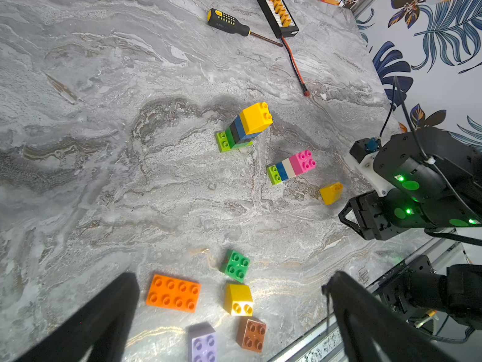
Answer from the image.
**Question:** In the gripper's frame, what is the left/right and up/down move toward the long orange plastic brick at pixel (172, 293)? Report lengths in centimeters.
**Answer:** 7.9 cm to the left; 16.5 cm down

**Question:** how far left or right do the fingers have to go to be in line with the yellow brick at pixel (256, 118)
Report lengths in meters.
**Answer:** 0.031 m to the right

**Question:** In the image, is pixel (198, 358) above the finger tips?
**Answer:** no

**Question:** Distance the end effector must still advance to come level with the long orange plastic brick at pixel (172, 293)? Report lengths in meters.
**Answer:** 0.104 m

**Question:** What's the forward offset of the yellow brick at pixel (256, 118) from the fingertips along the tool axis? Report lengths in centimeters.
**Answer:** 22.7 cm

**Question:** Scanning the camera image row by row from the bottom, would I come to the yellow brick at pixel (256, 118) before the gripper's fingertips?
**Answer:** no

